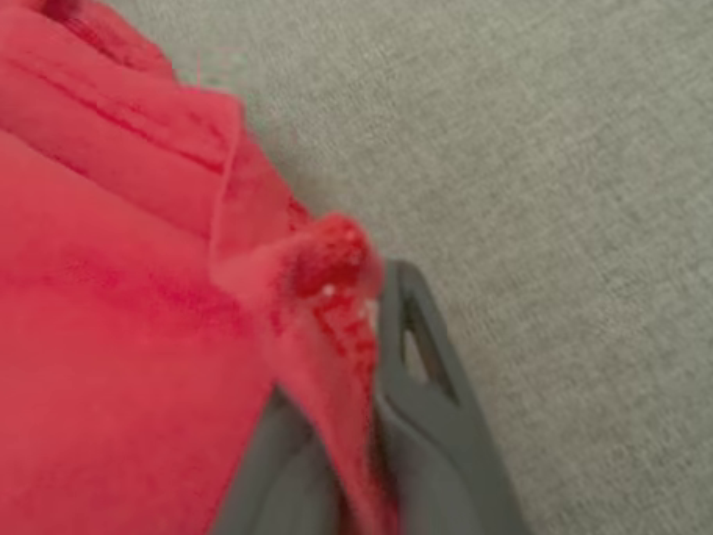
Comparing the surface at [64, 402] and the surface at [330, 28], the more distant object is the surface at [330, 28].
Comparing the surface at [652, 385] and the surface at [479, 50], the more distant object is the surface at [479, 50].
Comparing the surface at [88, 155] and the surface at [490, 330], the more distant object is the surface at [88, 155].
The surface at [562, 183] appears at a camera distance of 6.3 inches.
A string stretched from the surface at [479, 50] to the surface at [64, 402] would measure 4.9 inches.
